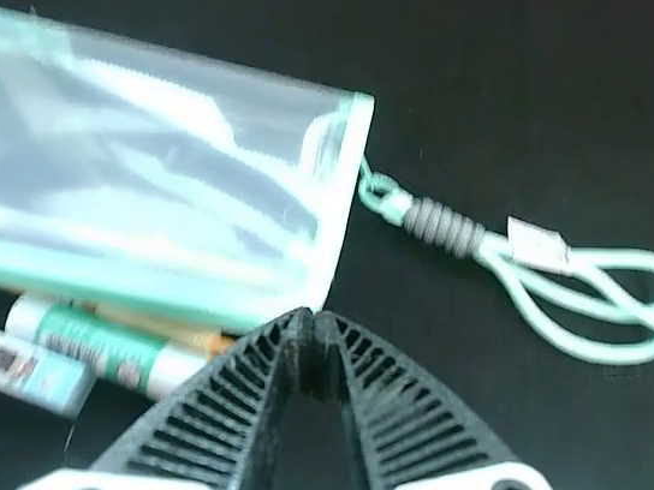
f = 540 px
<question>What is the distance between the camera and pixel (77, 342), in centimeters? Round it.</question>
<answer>22 centimeters</answer>
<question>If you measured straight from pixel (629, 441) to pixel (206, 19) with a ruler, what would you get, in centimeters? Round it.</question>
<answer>31 centimeters</answer>
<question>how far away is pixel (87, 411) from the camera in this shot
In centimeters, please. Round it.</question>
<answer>23 centimeters</answer>
